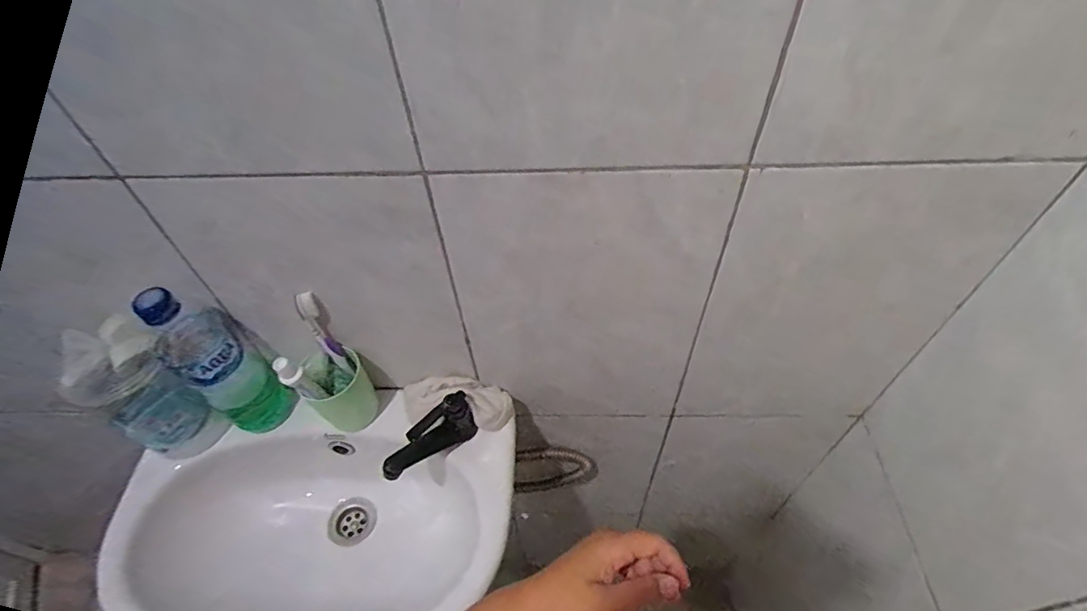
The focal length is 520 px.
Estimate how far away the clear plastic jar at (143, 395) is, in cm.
57.5
